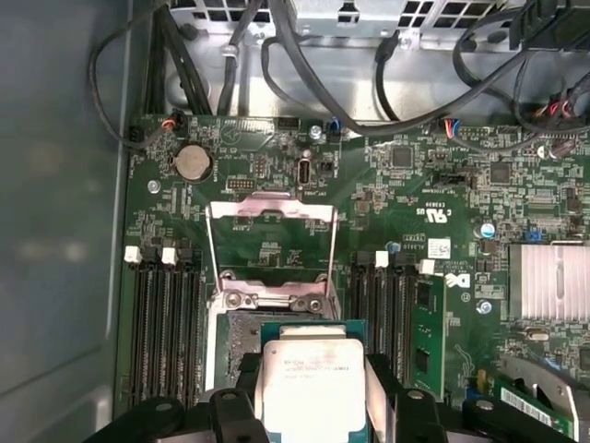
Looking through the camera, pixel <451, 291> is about 8.3 inches away.
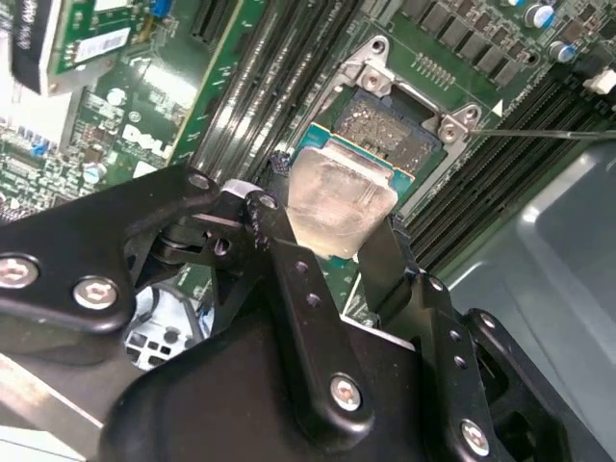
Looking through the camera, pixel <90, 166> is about 7.9 inches away.
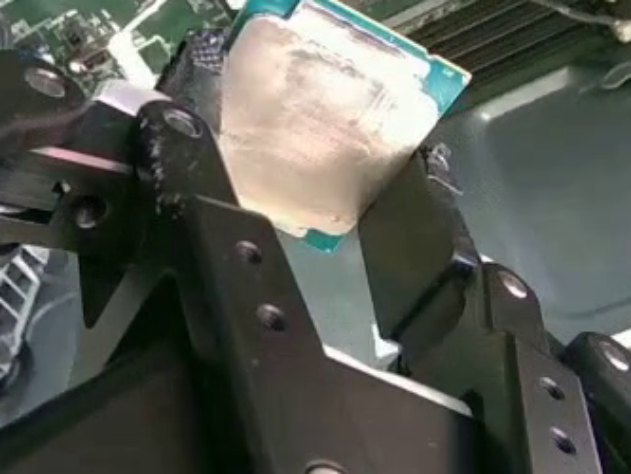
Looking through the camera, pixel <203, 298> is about 3.1 inches away.
